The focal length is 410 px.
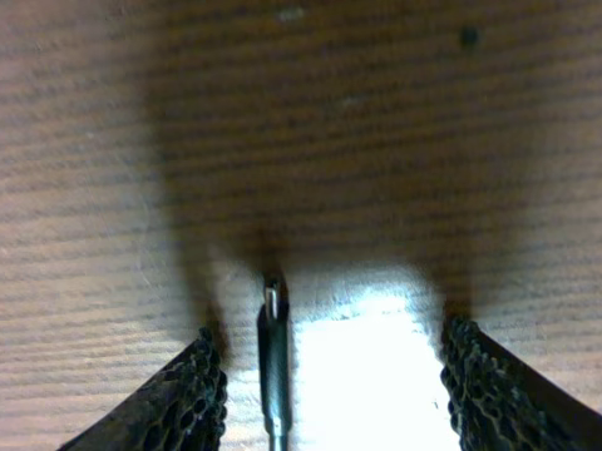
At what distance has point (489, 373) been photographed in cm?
7.3

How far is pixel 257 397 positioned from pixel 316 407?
0.016 meters

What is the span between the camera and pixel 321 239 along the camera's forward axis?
0.086 meters

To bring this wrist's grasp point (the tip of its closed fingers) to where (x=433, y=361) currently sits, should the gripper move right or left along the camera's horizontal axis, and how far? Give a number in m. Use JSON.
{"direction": "right", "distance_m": 0.027}

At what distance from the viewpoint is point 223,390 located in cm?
10.3

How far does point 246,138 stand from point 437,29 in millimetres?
39

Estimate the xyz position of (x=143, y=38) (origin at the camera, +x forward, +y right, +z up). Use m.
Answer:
(0.073, -0.028, 0.033)

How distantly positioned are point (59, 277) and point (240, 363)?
0.046 meters

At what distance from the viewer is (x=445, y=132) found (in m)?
0.075

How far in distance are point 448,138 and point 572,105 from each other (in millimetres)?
23

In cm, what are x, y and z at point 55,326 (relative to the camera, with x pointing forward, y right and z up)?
(10.1, -5.9, -2.4)

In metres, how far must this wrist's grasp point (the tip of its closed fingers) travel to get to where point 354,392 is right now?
0.014

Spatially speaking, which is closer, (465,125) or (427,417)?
(465,125)

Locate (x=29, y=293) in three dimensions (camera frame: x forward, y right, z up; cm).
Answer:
(9.8, -6.3, -1.6)

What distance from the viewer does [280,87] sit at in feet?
0.244

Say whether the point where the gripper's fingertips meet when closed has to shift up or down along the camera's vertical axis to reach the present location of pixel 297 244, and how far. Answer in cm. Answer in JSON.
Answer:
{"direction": "up", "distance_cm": 3.0}

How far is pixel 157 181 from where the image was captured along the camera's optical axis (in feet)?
0.274

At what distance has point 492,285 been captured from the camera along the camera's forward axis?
0.087 m

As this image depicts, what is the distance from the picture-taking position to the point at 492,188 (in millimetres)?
78

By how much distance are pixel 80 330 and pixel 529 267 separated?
0.344ft

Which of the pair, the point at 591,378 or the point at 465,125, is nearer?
the point at 465,125

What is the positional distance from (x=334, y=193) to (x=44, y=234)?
64mm

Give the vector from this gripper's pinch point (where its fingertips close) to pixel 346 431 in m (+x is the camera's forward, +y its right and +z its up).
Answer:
(0.014, 0.008, -0.021)

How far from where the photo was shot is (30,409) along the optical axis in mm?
113
